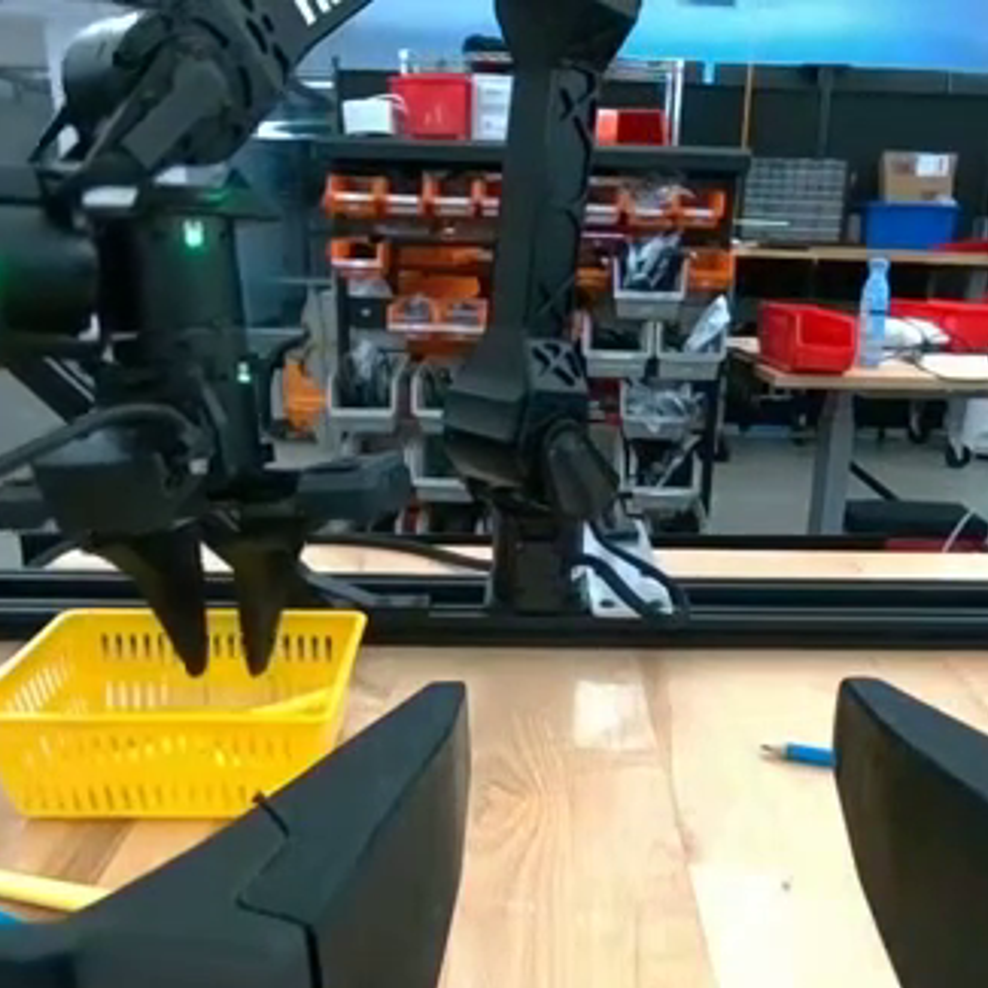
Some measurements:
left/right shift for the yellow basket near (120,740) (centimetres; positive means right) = -19
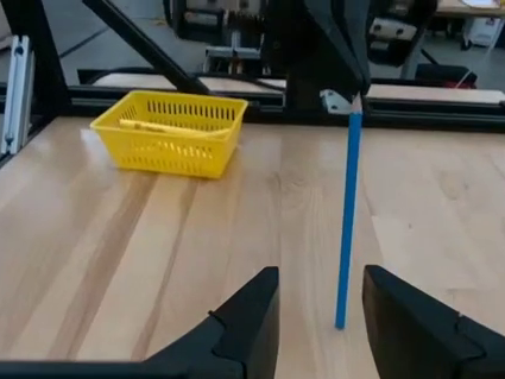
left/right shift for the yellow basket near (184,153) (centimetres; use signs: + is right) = -12
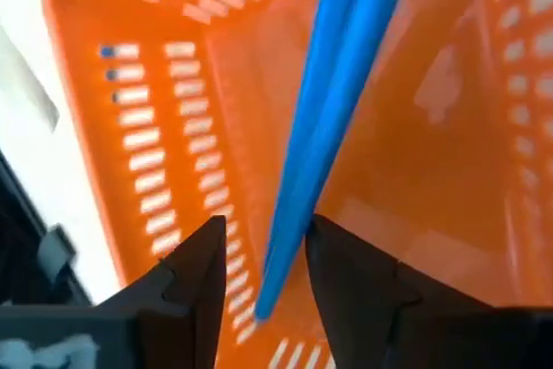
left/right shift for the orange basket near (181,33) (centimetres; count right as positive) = -3
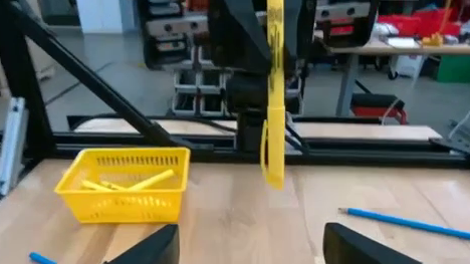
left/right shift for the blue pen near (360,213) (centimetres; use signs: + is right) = +17
